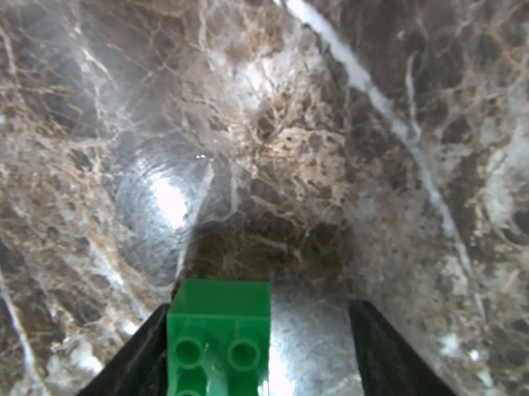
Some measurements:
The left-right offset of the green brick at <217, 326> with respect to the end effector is 1.3cm to the left.
